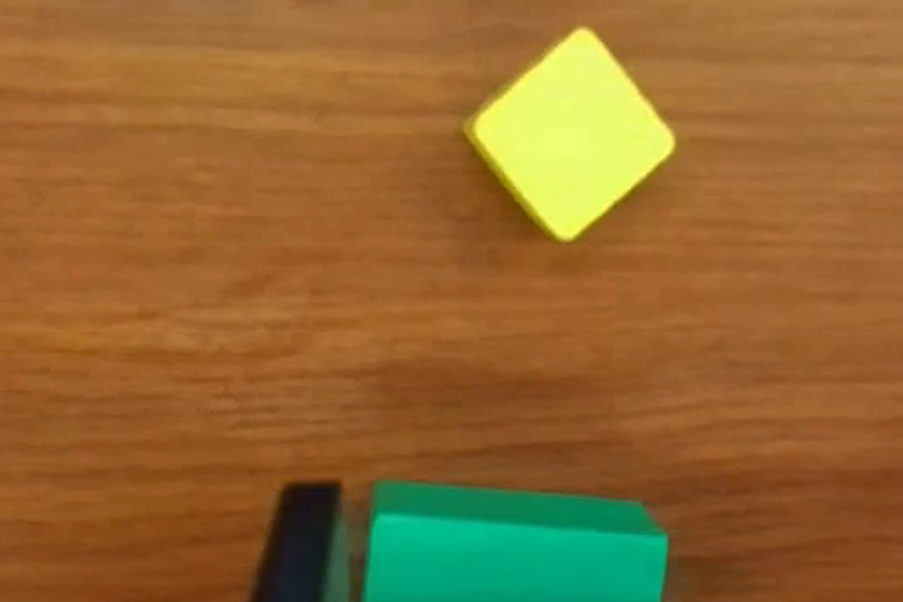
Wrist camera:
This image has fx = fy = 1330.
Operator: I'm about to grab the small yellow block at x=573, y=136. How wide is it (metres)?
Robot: 0.031
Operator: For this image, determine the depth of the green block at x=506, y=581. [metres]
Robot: 0.250
